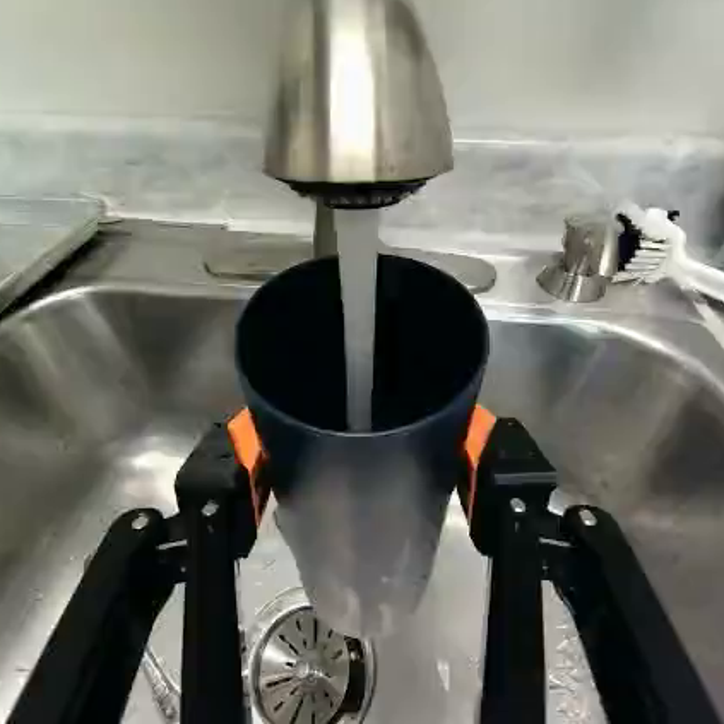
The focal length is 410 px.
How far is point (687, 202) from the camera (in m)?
0.365
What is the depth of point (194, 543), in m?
0.112
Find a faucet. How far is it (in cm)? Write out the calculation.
Position in the image: (581, 271)
Opposite edges: (565, 299), (605, 214)
Size in pixels = sqrt((605 - 565)^2 + (299 - 214)^2) = 94 px
Actual size ≈ 7.1 cm
Depth = focal length * actual size / size in pixels = 410 * 7.1 / 94 = 31.0 cm
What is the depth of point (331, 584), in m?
0.152
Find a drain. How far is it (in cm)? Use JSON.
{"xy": [312, 673], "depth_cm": 32.7}
